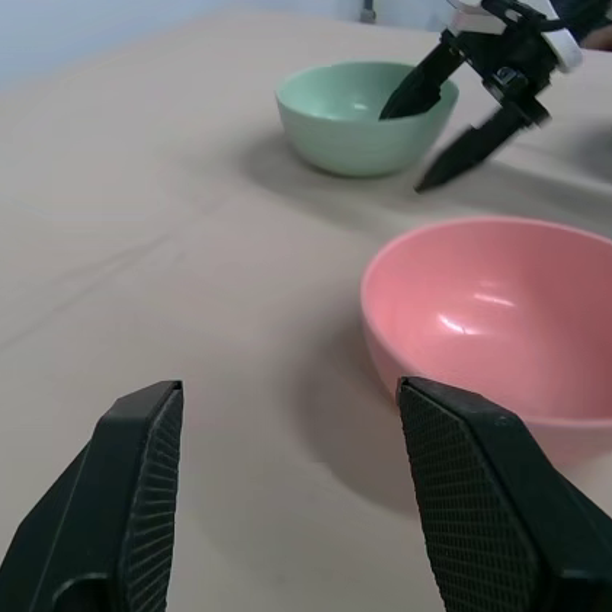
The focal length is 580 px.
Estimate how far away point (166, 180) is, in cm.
43.5
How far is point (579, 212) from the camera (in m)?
0.359
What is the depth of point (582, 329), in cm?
25.8
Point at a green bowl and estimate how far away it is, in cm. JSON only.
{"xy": [327, 90], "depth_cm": 46.3}
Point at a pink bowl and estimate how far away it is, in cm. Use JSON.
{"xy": [547, 317], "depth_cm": 26.8}
